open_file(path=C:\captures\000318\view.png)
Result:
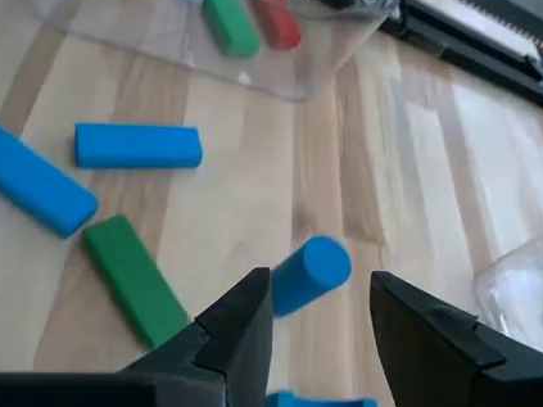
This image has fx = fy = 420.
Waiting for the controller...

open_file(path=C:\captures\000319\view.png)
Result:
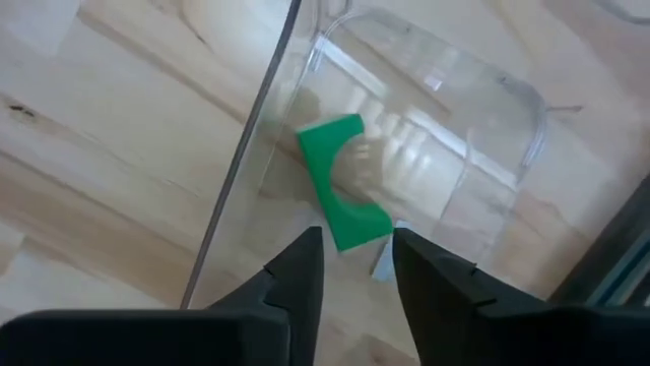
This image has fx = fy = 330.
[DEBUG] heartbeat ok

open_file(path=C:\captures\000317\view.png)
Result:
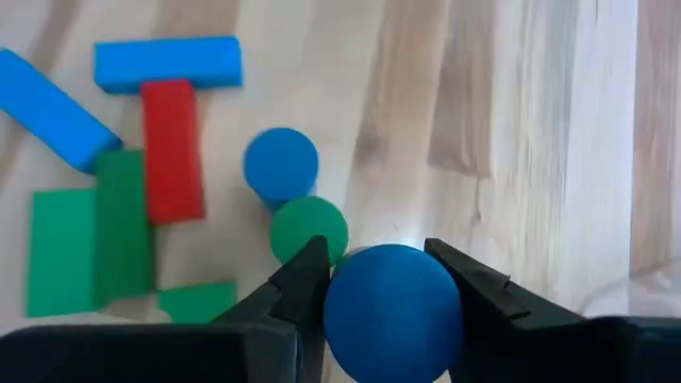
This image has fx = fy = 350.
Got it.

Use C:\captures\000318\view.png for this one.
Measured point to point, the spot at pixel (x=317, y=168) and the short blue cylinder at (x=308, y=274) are 14.2 cm apart.
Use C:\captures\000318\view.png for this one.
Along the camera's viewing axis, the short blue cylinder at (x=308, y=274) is 21.0 cm out.
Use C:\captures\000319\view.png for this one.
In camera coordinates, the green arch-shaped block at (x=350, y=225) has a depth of 15.3 cm.
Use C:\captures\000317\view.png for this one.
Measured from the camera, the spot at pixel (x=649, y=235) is 20.7 cm away.
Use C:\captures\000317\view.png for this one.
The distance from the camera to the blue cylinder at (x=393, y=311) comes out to 7.1 cm.
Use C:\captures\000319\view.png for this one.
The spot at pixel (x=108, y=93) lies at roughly 16.2 cm from the camera.
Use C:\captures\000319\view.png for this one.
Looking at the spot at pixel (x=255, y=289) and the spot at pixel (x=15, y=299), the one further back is the spot at pixel (x=15, y=299).
